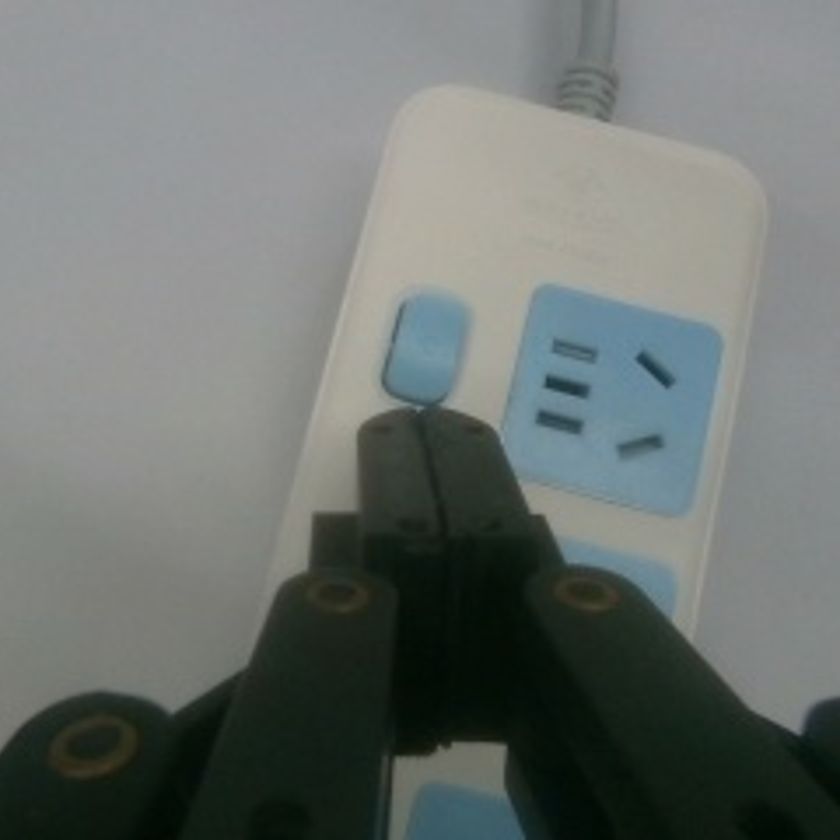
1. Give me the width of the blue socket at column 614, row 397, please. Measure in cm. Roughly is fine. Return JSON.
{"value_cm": 3}
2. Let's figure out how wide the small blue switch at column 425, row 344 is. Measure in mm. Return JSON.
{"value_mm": 13}
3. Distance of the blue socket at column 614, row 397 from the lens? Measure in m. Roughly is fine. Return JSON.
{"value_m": 0.13}
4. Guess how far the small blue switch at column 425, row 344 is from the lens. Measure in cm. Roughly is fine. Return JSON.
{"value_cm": 13}
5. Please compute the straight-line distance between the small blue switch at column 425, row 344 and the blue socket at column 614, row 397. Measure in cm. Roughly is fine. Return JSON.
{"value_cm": 3}
